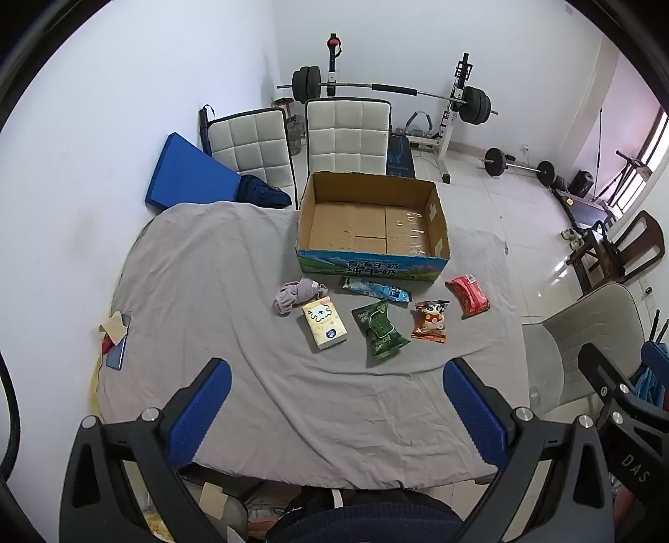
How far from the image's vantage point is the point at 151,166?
632 mm

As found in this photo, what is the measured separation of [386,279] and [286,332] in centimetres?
25.5

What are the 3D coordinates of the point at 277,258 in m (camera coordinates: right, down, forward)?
(-0.147, -0.062, 0.613)

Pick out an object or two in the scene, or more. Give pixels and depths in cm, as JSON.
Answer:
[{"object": "yellow tissue pack", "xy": [325, 323], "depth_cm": 50.7}, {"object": "green bag", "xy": [379, 330], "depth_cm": 50.3}, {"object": "orange snack bag", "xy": [431, 322], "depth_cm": 51.6}, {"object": "grey-clothed table", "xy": [201, 293], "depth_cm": 56.2}, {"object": "crumpled purple cloth", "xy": [295, 295], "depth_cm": 54.3}, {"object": "red pack", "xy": [467, 295], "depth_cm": 55.0}]

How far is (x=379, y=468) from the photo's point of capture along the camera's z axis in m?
0.396

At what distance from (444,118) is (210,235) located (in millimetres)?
2016

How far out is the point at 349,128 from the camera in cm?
101.6

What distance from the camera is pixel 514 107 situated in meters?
1.504

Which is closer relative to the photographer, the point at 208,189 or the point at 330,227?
the point at 330,227

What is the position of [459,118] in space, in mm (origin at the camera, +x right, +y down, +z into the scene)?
(1110, -1508, 1790)

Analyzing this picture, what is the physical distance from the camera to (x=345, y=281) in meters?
0.583

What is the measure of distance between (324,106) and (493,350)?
111.3 cm

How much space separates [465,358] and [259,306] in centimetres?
47.6

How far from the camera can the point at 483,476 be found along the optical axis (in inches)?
14.64

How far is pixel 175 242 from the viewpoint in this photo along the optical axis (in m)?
0.626

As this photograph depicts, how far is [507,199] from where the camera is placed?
180.7 centimetres

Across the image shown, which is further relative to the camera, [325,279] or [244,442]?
[325,279]

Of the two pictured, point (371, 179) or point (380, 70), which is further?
point (380, 70)
